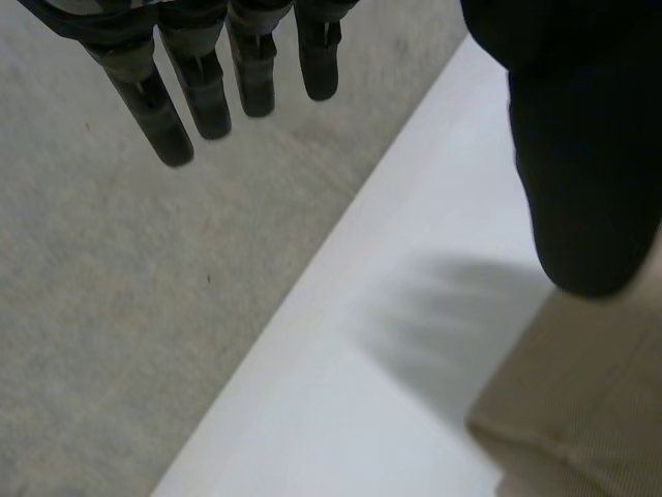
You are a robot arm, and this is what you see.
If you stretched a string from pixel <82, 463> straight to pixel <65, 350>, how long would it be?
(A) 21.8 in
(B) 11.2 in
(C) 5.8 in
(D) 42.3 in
C
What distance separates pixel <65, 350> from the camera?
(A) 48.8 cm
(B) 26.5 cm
A
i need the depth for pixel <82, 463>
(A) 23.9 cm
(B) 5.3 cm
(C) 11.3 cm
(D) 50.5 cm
D
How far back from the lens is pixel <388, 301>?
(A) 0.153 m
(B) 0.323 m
B
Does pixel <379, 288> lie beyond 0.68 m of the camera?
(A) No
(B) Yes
A
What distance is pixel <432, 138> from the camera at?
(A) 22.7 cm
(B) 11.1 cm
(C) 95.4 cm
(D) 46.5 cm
D
